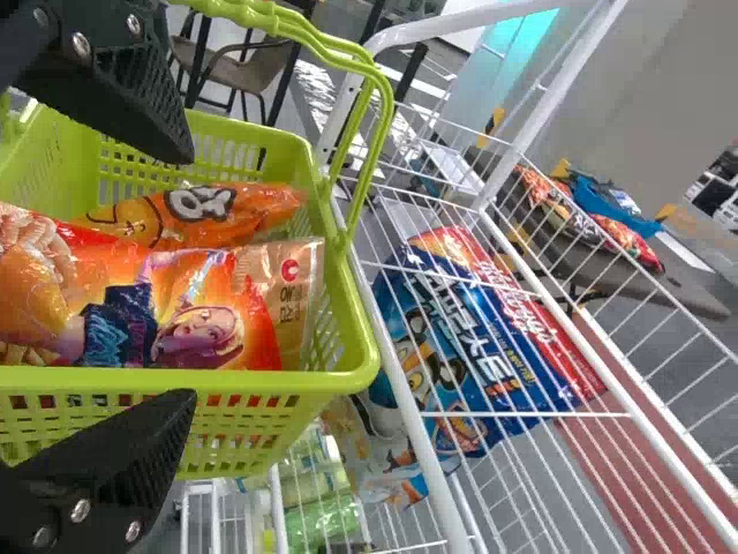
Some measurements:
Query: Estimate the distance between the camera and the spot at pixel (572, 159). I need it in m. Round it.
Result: 2.0
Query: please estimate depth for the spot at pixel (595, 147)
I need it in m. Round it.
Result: 1.9
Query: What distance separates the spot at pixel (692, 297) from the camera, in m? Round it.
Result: 1.4
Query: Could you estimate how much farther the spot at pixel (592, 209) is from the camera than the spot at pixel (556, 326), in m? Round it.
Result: 1.1
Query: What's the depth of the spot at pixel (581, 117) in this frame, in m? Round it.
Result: 1.9
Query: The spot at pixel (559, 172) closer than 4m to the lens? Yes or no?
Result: yes
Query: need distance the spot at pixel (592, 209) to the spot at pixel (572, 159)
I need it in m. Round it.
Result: 0.4
